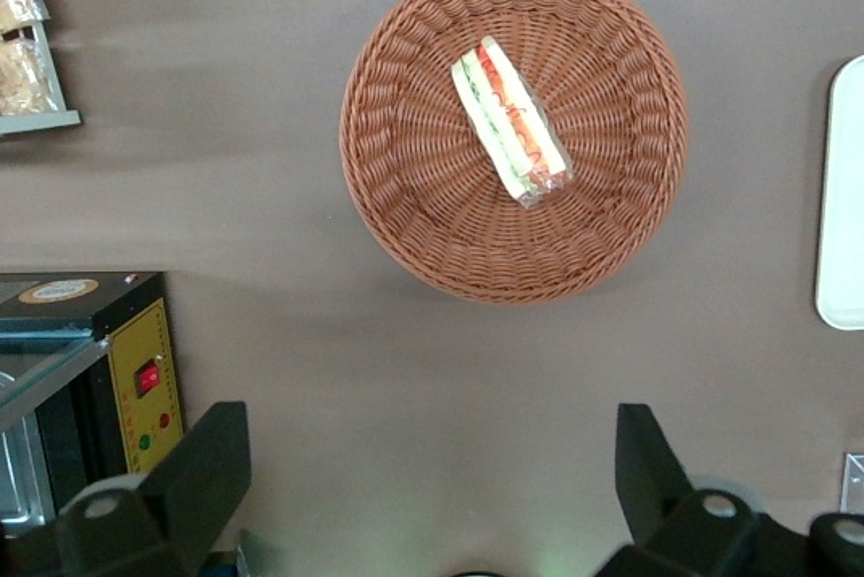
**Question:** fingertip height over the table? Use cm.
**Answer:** I'd estimate 43.9 centimetres.

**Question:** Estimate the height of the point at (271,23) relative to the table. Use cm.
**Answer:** Its height is 0.0 centimetres.

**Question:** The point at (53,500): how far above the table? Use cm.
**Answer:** Its height is 13.0 centimetres.

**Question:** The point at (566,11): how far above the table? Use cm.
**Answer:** Its height is 2.5 centimetres.

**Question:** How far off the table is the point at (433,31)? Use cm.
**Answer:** Its height is 1.9 centimetres.

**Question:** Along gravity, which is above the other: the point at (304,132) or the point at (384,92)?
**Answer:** It's the point at (384,92).

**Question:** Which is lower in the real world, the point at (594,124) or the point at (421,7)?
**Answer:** It's the point at (594,124).

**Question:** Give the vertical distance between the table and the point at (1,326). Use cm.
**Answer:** Its height is 12.5 centimetres.

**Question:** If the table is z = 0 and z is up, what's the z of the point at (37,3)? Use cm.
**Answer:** It's 2.3 centimetres up.

